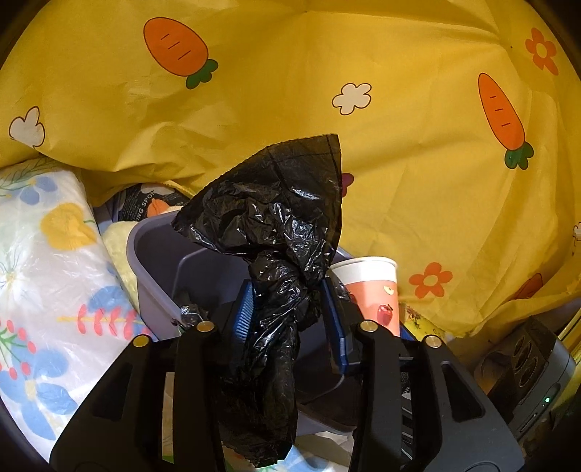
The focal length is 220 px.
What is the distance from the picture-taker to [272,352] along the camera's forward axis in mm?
99

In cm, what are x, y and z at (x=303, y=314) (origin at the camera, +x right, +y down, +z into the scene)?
(0.8, 4.4, 11.2)

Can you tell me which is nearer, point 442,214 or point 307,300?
point 307,300

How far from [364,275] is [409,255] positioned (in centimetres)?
26.7

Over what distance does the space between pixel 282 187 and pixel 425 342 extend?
0.092 metres

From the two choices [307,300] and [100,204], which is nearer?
[307,300]

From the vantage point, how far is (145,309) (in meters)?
0.148

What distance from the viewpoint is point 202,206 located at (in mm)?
119

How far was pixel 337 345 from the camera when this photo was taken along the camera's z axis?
2.88 inches

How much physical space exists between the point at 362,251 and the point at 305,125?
251mm

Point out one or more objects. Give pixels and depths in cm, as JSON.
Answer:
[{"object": "crumpled black plastic bag", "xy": [275, 254], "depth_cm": 11.3}]

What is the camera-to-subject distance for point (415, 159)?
29.9cm

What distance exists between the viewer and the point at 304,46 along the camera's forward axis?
29.7cm

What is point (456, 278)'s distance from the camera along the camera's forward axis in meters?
0.318

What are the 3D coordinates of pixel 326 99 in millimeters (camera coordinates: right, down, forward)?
(65, -218, 316)

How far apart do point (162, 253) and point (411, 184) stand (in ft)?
1.188

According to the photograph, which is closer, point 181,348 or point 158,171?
point 181,348

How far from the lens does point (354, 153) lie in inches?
12.90
